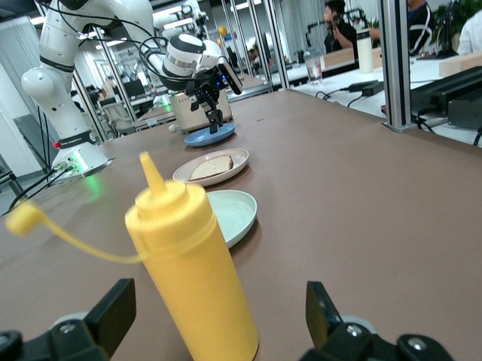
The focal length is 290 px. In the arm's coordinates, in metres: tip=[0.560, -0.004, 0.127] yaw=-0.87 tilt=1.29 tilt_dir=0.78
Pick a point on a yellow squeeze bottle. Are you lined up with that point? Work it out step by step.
Yellow squeeze bottle: at (192, 271)
Where the gripper would land, going straight down: below the image
Offset right in the image ≈ -0.029 m
Offset up in the image ≈ 0.036 m
Image right, in the arm's axes = (cos(yaw), sin(yaw)) = (cos(-0.87), sin(-0.87)) = (0.645, -0.764)
Image up, in the arm's axes = (-sin(yaw), cos(yaw)) = (0.764, 0.645)
Move = offset right · image right + offset up · image up = -0.029 · (0.645, -0.764) + 0.036 · (0.764, 0.645) = (0.009, 0.045) m
Goal = tip + move = (0.560, -0.004) + (0.009, 0.045) = (0.569, 0.041) m
Distance to move = √(0.009² + 0.045²) = 0.046 m
Lined up (within 0.02 m)? 0.046 ≥ 0.02, so no
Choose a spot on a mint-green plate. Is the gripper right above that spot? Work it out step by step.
Mint-green plate: at (233, 210)
Where the gripper would land, going straight down: below the image
Offset right in the image ≈ -0.035 m
Offset up in the image ≈ 0.319 m
Image right, in the arm's axes = (cos(yaw), sin(yaw)) = (cos(-0.87), sin(-0.87)) = (0.645, -0.764)
Image up, in the arm's axes = (-sin(yaw), cos(yaw)) = (0.764, 0.645)
Move = offset right · image right + offset up · image up = -0.035 · (0.645, -0.764) + 0.319 · (0.764, 0.645) = (0.221, 0.232) m
Goal = tip + move = (0.560, -0.004) + (0.221, 0.232) = (0.781, 0.228) m
Distance to move = √(0.221² + 0.232²) = 0.320 m
Lined up (within 0.02 m)? 0.320 ≥ 0.02, so no
